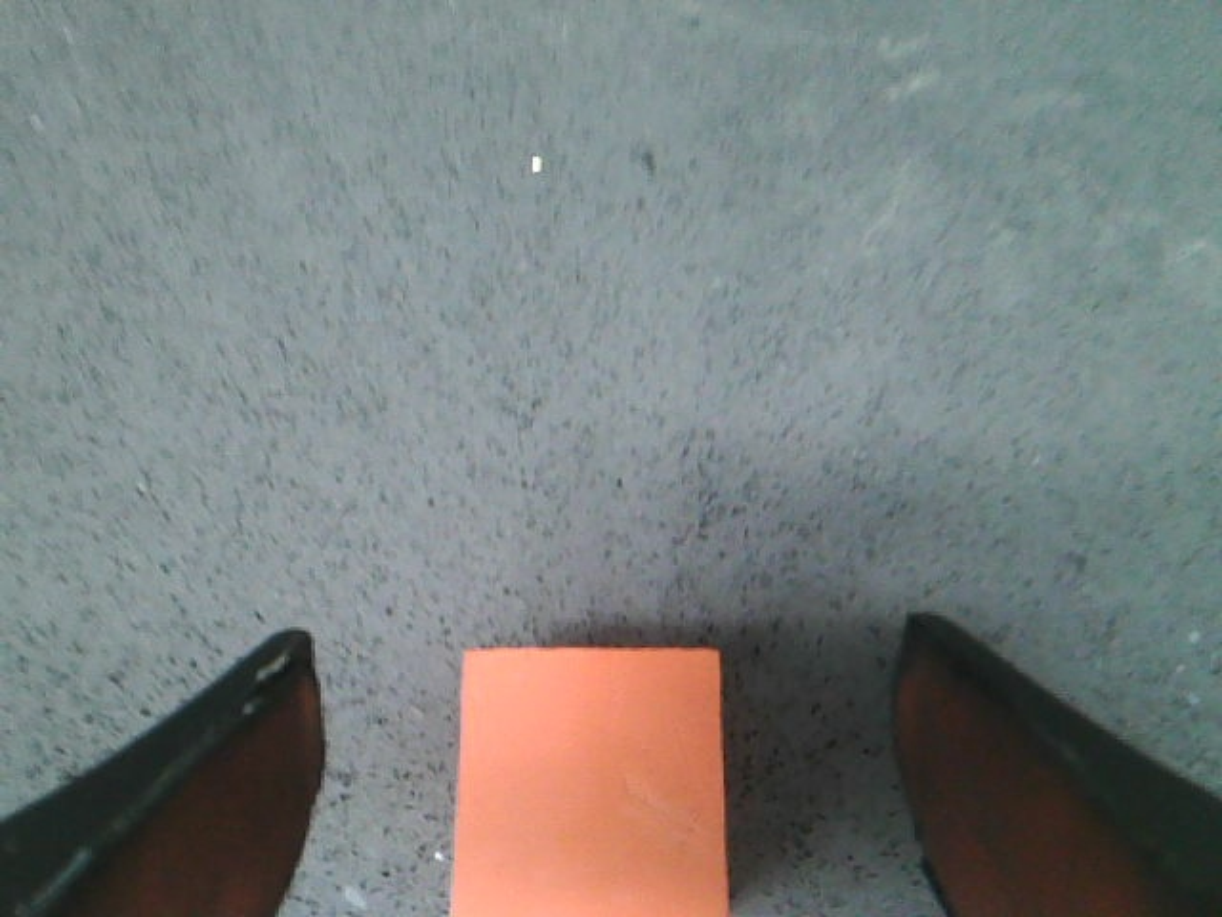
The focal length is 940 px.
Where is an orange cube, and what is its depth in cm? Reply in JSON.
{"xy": [592, 784], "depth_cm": 20.4}
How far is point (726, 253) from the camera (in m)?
0.33
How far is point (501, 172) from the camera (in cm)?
34.7
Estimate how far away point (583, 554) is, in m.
0.29
